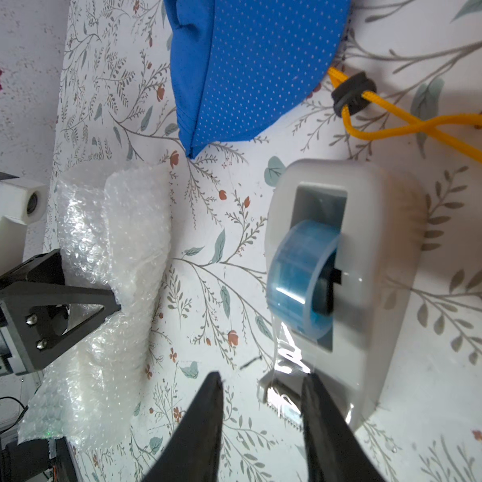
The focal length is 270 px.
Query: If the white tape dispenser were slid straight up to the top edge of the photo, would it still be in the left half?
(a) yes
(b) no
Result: b
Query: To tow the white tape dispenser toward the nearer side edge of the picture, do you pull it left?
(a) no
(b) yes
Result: a
